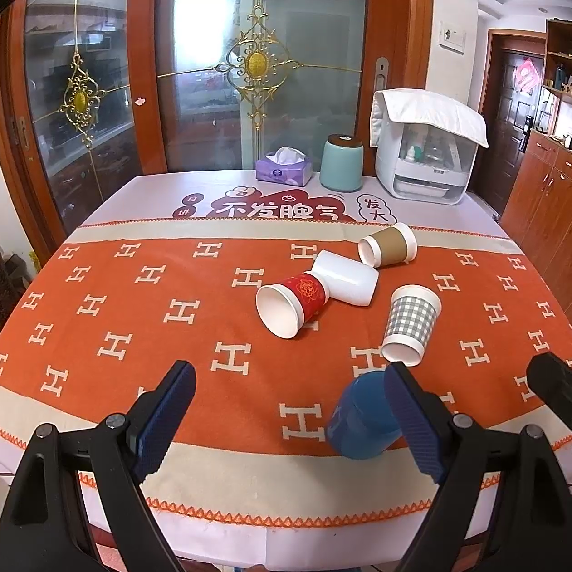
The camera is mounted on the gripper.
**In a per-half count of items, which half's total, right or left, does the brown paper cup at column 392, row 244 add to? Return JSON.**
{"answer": "right"}

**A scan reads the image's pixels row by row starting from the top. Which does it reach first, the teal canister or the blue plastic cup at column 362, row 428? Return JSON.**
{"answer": "the teal canister"}

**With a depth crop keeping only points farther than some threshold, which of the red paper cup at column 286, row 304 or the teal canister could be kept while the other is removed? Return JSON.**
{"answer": "the teal canister"}

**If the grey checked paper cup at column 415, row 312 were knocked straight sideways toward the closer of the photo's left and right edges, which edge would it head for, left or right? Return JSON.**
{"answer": "right"}

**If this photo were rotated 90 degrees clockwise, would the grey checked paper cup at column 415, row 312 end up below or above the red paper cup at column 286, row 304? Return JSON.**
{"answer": "below"}

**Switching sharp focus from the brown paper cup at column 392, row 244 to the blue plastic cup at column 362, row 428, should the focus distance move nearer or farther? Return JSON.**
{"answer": "nearer"}

